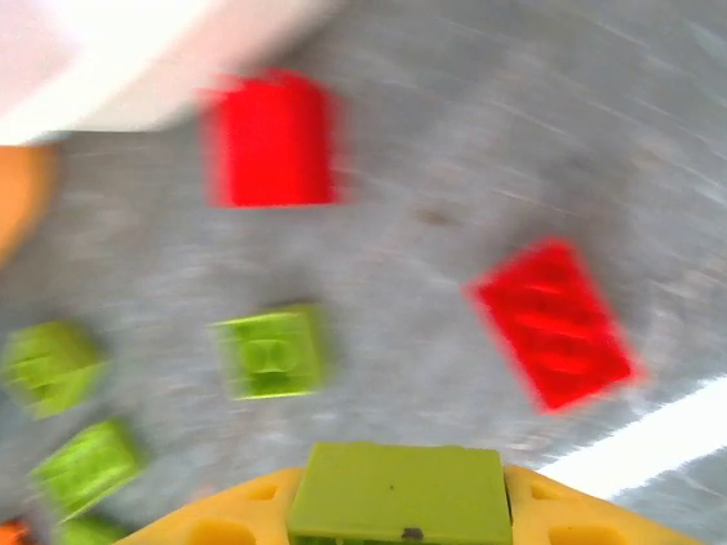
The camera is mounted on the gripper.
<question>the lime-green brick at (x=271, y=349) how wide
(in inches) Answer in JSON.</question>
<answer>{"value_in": 1.5}</answer>
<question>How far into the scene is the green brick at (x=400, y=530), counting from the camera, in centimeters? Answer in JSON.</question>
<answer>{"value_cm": 7.2}</answer>
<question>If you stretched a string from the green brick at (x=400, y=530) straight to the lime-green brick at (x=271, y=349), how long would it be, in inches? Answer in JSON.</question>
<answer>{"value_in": 5.1}</answer>
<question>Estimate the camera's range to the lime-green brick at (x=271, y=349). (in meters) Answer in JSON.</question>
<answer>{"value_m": 0.191}</answer>
